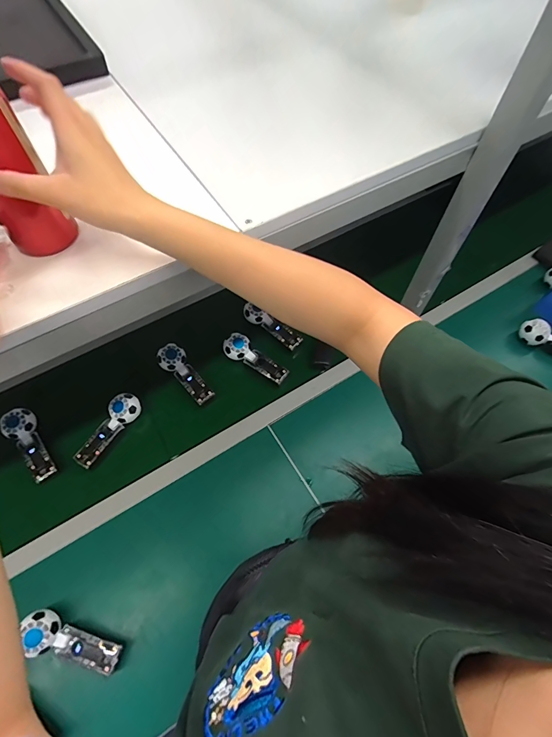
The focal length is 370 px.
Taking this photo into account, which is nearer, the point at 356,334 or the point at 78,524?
the point at 356,334

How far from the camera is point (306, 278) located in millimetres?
343

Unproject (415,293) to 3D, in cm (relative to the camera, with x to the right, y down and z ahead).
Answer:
(29.1, -15.6, 77.2)

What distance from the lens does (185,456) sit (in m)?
0.822

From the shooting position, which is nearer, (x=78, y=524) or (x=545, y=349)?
(x=78, y=524)

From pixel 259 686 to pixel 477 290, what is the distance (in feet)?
3.860

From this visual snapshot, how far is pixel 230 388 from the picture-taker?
882 millimetres

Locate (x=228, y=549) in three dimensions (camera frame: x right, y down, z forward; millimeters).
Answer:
(-95, 358, 733)

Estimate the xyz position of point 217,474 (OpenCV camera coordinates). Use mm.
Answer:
(-126, 231, 804)

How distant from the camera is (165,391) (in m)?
0.875

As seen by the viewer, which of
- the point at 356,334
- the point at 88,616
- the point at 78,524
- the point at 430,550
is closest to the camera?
the point at 430,550

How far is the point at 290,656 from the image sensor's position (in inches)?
8.81

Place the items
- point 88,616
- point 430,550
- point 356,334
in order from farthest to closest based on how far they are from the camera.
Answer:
point 88,616, point 356,334, point 430,550

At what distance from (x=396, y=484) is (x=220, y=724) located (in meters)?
0.200

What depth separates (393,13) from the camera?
0.768 meters

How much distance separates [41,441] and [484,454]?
33.30 inches

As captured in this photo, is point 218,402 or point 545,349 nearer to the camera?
point 218,402

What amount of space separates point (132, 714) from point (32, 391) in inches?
24.86

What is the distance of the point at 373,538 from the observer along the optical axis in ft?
0.892

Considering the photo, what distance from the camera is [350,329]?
35.3cm

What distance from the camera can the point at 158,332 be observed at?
885mm

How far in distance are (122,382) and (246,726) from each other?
0.772 meters

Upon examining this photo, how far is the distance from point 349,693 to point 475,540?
10.0cm
